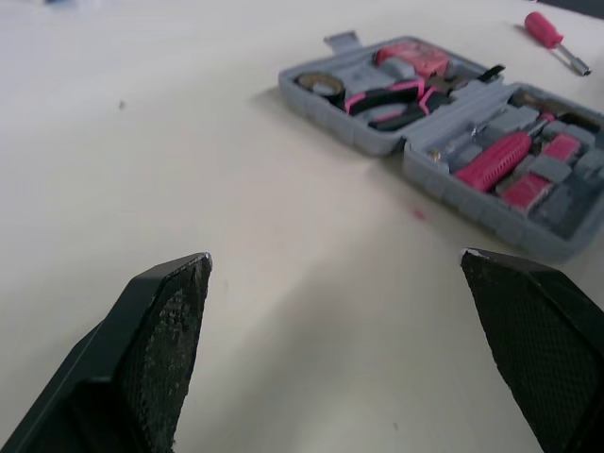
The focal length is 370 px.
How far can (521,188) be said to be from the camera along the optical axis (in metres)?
0.23

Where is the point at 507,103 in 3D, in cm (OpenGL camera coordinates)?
(18.0, 10.9, -32.6)

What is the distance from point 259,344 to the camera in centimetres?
15.1

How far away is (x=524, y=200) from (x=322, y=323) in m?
0.15

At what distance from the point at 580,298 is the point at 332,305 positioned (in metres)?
0.11

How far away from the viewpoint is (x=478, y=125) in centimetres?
28.7

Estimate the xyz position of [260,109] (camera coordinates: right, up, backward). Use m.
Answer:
(-0.032, 0.087, -0.275)

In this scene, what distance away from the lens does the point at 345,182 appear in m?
0.23

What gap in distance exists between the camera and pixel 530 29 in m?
0.51

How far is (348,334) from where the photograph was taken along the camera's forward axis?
16.0cm

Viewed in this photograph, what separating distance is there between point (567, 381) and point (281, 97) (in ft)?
0.89

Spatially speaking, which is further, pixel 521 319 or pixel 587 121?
pixel 587 121

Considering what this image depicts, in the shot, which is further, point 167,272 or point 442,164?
point 442,164

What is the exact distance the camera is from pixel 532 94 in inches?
12.79

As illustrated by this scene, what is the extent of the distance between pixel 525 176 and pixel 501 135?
0.179ft

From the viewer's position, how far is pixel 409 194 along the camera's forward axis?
229 millimetres

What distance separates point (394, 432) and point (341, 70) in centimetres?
29.0

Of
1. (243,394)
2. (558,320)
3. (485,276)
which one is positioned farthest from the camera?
(243,394)

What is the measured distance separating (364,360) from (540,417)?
8.7 centimetres

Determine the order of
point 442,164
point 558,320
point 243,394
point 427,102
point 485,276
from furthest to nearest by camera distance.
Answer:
point 427,102
point 442,164
point 243,394
point 485,276
point 558,320

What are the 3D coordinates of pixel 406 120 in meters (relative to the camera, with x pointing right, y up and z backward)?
(0.074, 0.077, -0.267)

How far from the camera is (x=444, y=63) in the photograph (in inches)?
13.97

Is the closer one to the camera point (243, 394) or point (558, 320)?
point (558, 320)
